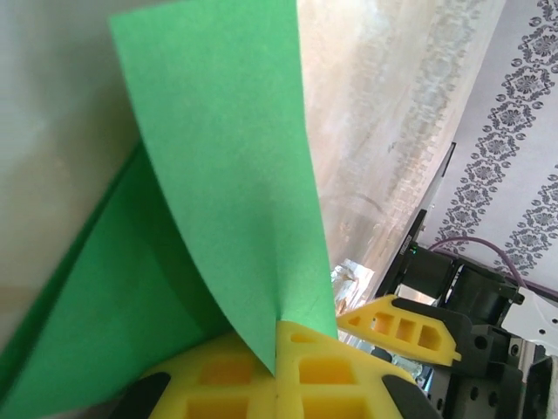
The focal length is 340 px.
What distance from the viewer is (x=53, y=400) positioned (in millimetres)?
50

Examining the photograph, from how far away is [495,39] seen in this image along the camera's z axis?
0.56 m

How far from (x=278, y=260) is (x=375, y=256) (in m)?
0.23

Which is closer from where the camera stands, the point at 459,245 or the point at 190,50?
the point at 190,50

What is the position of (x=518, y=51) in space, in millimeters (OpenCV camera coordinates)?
(397, -260, 550)

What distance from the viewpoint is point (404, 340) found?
0.17m

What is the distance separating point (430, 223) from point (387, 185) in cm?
69.1

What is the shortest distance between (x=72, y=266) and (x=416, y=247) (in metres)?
0.49

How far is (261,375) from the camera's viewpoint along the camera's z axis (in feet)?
0.21

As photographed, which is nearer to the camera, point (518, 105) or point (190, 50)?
point (190, 50)

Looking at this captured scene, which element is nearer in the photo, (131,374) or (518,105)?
(131,374)

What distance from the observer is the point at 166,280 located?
6.1 centimetres

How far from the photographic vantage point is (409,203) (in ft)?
1.19

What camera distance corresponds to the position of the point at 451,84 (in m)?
0.29

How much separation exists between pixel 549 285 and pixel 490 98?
1.488 feet

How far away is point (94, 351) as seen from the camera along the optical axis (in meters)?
0.05

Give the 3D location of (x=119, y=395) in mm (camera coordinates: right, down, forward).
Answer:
(-28, 34, 63)

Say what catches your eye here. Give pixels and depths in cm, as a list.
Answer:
- worktop (366, 131): 13.0 cm
- green paper (219, 175): 5.9 cm
